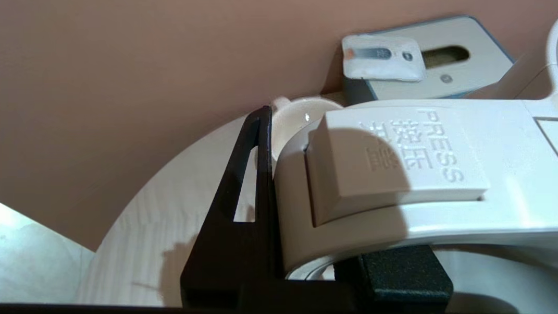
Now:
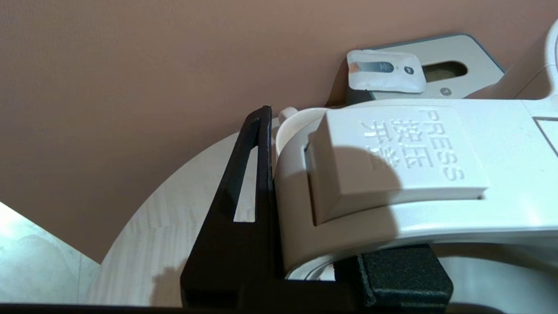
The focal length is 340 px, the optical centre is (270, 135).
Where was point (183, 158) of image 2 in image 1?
[175, 150]
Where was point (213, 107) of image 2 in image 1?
[203, 97]
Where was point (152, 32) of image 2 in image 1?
[133, 20]
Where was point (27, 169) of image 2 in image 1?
[14, 165]
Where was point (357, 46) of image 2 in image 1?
[353, 31]
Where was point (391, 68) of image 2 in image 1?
[388, 55]
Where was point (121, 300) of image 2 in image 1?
[112, 299]
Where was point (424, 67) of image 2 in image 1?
[423, 53]
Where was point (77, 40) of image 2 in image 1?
[53, 32]
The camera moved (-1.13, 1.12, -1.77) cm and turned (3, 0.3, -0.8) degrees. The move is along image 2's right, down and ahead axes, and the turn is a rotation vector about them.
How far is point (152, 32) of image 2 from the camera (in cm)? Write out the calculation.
Match in image 1: (133, 20)
Lens distortion: small
Without the rotation = (133, 20) rotated by (-3, -0.3, 0.8) degrees = (135, 37)
Parallax in x = 135 - 152 = -17 px
Pixels from centre = 135 - 270 = -135 px
Depth = (focal length * move right - pixels from centre * move ahead) / parallax = (340 * (-1.13) - (-135) * (-1.77)) / (-17) = (-384.2 - 238.95) / (-17) = -623.15 / (-17) = 36.7 cm
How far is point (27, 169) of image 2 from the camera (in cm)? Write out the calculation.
Match in image 1: (14, 165)
Lens distortion: small
Without the rotation = (14, 165) rotated by (-3, -0.3, 0.8) degrees = (9, 180)
Parallax in x = 9 - 27 = -18 px
Pixels from centre = 9 - 270 = -261 px
Depth = (focal length * move right - pixels from centre * move ahead) / parallax = (340 * (-1.13) - (-261) * (-1.77)) / (-18) = (-384.2 - 461.97) / (-18) = -846.17 / (-18) = 47.0 cm
